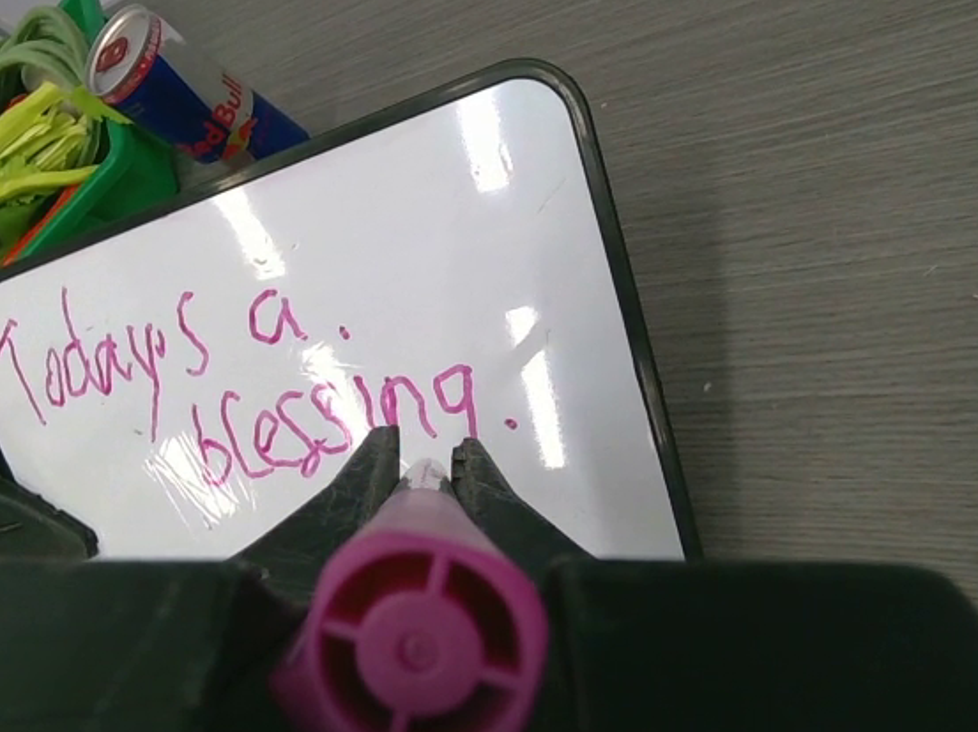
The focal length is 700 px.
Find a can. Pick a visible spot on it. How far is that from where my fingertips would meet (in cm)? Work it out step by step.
Where the fingertips would meet: at (424, 450), depth ≈ 14.9 cm
Can: at (145, 71), depth ≈ 33.3 cm
Ahead = object depth - fingertip depth = 33.3 - 14.9 = 18.4 cm
Right of the fingertips ≈ -13.9 cm
Down from the fingertips ≈ -16.1 cm
Straight-line distance = √(ahead² + right² + down²) = √(18.4² + (-13.9)² + (-16.1)²) = 28.1 cm
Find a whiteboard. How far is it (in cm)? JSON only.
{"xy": [177, 377], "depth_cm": 27.3}
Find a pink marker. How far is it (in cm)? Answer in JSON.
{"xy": [412, 663], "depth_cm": 4.9}
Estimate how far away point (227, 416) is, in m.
0.270
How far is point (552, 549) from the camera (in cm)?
8.6
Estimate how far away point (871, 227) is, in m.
0.261
